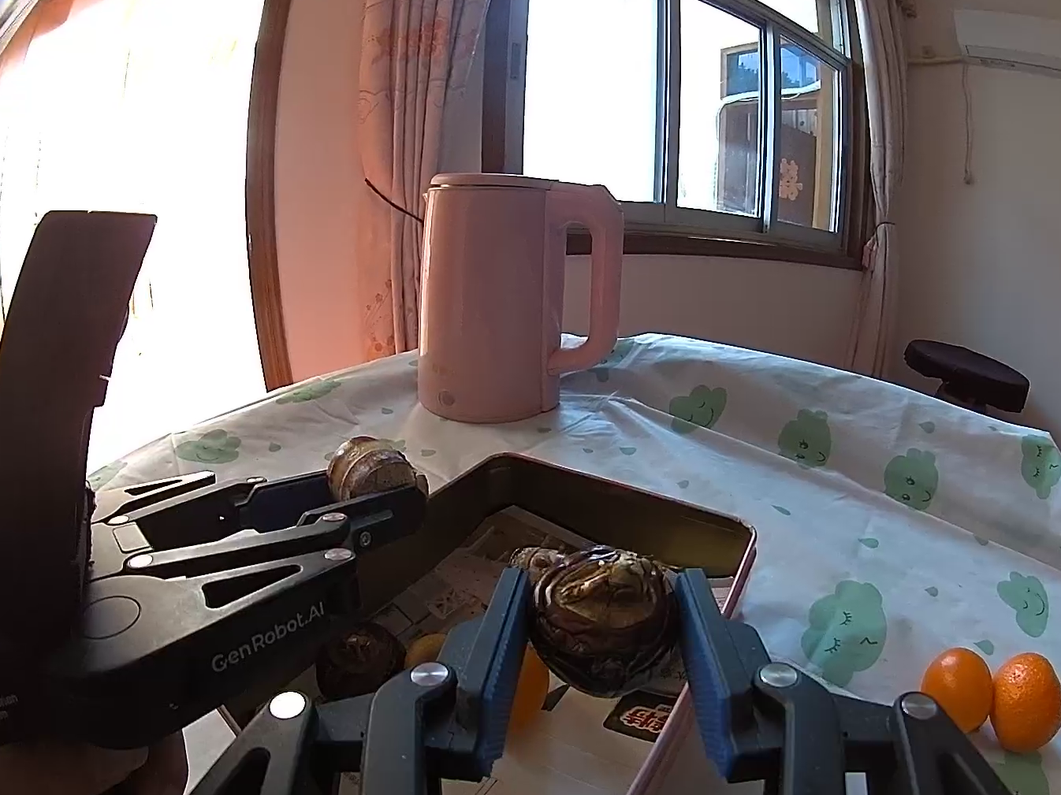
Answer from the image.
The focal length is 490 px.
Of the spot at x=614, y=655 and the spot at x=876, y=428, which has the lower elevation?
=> spot at x=876, y=428
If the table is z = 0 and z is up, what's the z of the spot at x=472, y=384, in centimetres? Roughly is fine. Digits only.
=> 3
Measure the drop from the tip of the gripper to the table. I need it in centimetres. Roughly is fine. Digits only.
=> 7
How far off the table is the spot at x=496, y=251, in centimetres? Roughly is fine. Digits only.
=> 14
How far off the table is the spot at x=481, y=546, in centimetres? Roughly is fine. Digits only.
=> 0
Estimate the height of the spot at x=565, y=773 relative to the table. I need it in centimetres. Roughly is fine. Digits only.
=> 0
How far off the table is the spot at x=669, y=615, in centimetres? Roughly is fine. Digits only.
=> 9
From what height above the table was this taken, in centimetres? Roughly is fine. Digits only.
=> 17
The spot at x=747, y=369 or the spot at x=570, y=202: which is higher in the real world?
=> spot at x=570, y=202
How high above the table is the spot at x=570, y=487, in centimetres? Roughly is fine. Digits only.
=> 3
